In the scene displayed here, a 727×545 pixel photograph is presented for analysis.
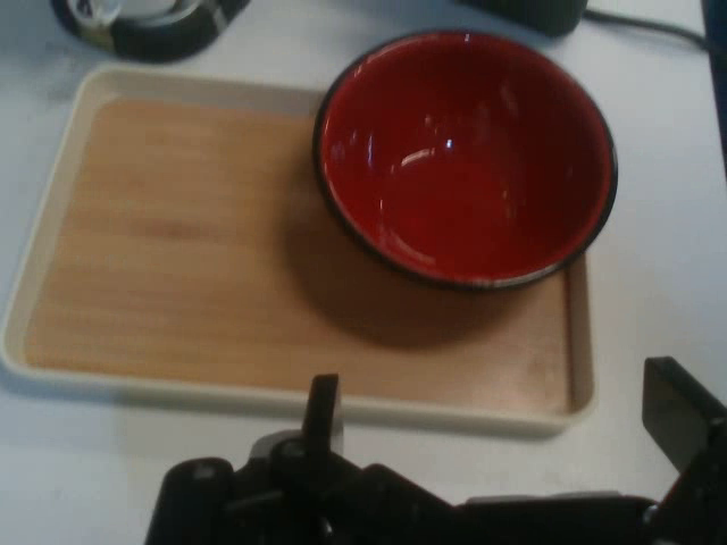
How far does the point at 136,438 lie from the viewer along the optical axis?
0.334m

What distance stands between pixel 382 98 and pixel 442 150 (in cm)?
5.0

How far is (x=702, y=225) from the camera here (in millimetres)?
411

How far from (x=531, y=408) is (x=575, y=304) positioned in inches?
2.51

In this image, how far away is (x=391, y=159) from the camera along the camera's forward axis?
0.401m

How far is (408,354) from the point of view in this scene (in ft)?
1.187

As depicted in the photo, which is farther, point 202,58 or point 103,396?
point 202,58

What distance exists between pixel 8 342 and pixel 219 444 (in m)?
0.117

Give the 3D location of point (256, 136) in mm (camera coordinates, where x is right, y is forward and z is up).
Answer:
(-65, 414, 81)

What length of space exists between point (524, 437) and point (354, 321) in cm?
10.5

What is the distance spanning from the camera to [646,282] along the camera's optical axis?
39.2 cm

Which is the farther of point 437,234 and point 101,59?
point 101,59

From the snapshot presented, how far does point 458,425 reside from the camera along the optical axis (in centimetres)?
34.8

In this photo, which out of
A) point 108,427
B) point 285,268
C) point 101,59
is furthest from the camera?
point 101,59

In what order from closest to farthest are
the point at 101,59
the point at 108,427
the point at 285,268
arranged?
the point at 108,427, the point at 285,268, the point at 101,59

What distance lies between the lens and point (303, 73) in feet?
1.442

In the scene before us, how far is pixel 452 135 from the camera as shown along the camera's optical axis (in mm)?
408

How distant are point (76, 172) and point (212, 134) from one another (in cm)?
7.9

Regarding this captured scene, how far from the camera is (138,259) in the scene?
0.375 m

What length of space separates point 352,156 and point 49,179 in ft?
0.546

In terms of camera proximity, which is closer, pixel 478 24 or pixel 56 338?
pixel 56 338

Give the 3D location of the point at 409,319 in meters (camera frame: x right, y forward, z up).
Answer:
(0.024, 0.370, -0.026)

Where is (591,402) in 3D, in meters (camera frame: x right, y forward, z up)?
(0.113, 0.346, -0.066)
